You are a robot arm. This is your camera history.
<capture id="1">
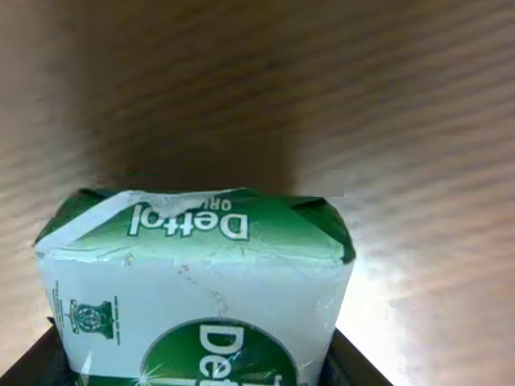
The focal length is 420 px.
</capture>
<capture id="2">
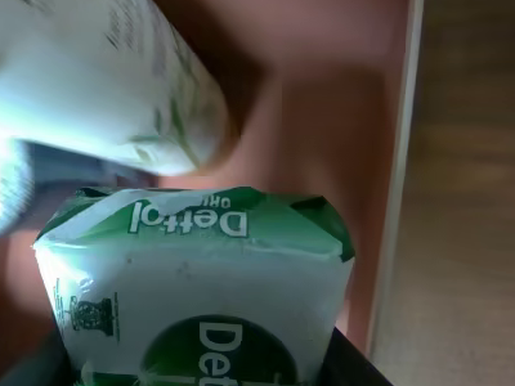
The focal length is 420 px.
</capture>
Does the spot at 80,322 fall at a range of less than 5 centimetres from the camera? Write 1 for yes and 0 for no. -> 0
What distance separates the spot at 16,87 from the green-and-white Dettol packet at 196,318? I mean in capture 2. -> approximately 5.2 centimetres
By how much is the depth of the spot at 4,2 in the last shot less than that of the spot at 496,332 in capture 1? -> 6.7 centimetres
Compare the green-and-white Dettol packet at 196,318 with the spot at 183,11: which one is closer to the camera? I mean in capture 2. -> the green-and-white Dettol packet at 196,318
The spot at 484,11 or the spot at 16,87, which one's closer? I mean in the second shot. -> the spot at 16,87
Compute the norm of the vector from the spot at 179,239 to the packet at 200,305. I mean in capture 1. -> approximately 1.1 centimetres
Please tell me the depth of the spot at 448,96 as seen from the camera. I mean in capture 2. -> approximately 19.0 centimetres
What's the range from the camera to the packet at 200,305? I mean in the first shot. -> approximately 6.7 centimetres
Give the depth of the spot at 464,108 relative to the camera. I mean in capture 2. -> approximately 18.8 centimetres
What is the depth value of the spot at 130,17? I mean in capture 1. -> approximately 9.0 centimetres
